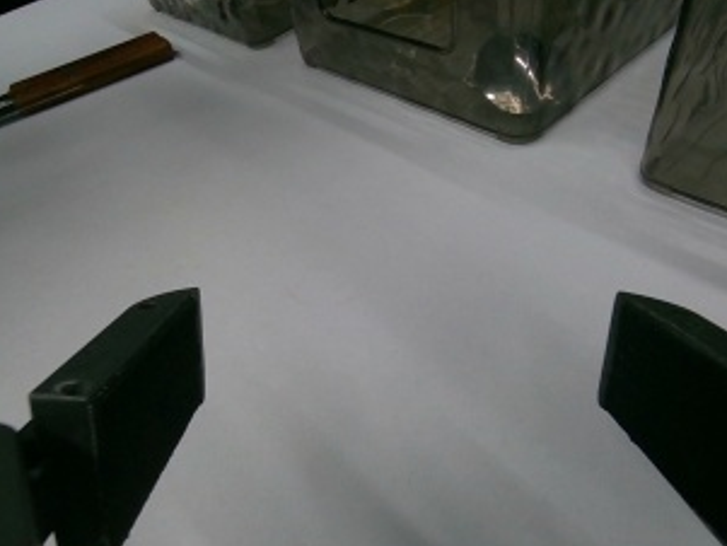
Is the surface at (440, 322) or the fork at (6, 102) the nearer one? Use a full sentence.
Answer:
Comparing the surface at (440, 322) with the fork at (6, 102), the nearer to the camera is the surface at (440, 322).
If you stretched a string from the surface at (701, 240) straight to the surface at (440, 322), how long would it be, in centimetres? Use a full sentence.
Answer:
The surface at (701, 240) and the surface at (440, 322) sit about 8.7 centimetres from each other.
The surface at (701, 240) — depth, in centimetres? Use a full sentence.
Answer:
The distance from the camera to the surface at (701, 240) is 16.8 centimetres.
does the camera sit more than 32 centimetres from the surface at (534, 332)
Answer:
no
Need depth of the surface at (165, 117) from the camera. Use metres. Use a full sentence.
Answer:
Relative to the camera, the surface at (165, 117) sits at a depth of 0.277 metres.
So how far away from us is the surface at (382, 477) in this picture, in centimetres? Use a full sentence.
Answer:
The range from the camera to the surface at (382, 477) is 13.0 centimetres.
